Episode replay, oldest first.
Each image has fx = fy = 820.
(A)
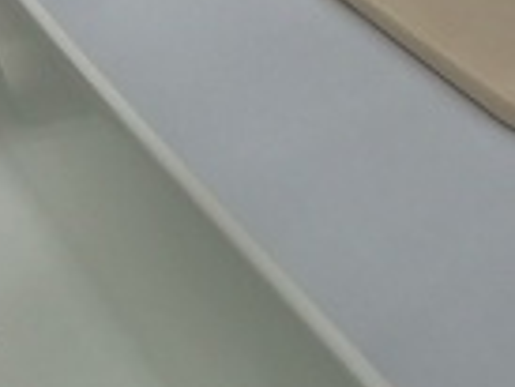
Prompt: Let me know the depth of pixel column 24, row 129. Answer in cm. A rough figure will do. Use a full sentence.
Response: The depth of pixel column 24, row 129 is 22 cm.

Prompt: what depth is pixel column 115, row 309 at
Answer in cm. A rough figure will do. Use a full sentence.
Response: From the look of it, pixel column 115, row 309 is 22 cm from the camera.

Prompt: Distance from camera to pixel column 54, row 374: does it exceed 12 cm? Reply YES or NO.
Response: YES

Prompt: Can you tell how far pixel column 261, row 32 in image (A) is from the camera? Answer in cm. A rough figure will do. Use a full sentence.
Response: The camera's distance to pixel column 261, row 32 in image (A) comes out to 31 cm.

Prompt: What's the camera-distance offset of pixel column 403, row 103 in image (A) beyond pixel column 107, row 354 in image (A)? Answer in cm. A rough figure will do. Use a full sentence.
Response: From the camera, pixel column 403, row 103 in image (A) is more distant than pixel column 107, row 354 in image (A) by 6 cm.

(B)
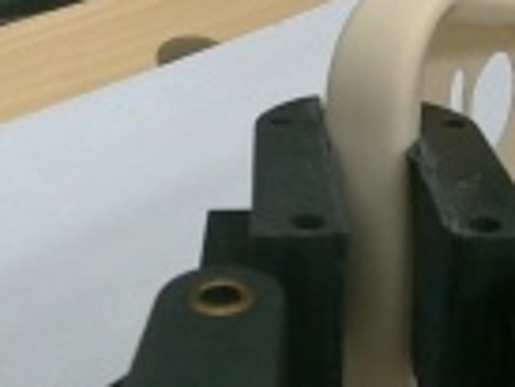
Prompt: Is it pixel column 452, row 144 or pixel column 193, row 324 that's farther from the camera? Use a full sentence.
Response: When pixel column 452, row 144 and pixel column 193, row 324 are compared by camera distance, the farther is pixel column 452, row 144.

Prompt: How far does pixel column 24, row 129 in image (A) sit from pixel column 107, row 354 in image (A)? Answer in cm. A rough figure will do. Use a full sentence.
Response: The distance of pixel column 107, row 354 in image (A) from pixel column 24, row 129 in image (A) is about 6 cm.

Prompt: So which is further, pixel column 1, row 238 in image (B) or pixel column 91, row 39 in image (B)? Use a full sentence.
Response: Between pixel column 1, row 238 in image (B) and pixel column 91, row 39 in image (B), the greater distance from the camera belongs to pixel column 91, row 39 in image (B).

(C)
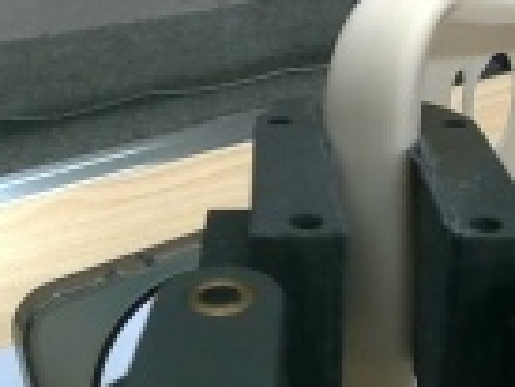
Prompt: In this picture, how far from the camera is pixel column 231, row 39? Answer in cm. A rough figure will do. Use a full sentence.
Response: In camera coordinates, pixel column 231, row 39 has a depth of 172 cm.

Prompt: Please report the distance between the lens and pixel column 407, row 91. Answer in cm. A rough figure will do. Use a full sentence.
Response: Measured from the camera, pixel column 407, row 91 is 10 cm away.

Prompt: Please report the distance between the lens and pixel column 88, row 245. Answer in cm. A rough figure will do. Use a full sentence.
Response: Pixel column 88, row 245 has a depth from the camera of 41 cm.

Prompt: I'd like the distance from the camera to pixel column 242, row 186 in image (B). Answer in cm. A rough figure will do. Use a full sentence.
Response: Seen from the camera, pixel column 242, row 186 in image (B) lies at a depth of 40 cm.

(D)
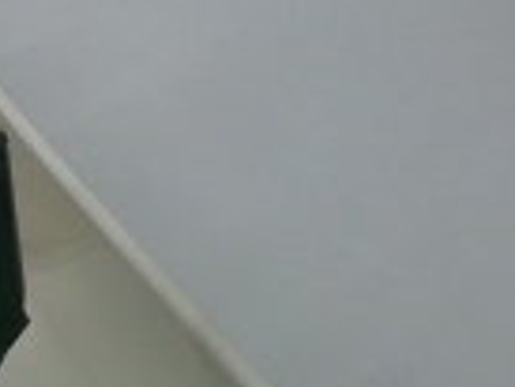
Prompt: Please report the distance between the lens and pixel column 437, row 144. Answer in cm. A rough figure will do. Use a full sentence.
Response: From the lens, pixel column 437, row 144 is about 28 cm away.

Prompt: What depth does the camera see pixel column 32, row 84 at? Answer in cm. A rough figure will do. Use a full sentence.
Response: Pixel column 32, row 84 is at a depth of 31 cm.

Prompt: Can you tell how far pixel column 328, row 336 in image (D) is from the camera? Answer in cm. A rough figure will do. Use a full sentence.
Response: From the lens, pixel column 328, row 336 in image (D) is about 23 cm away.

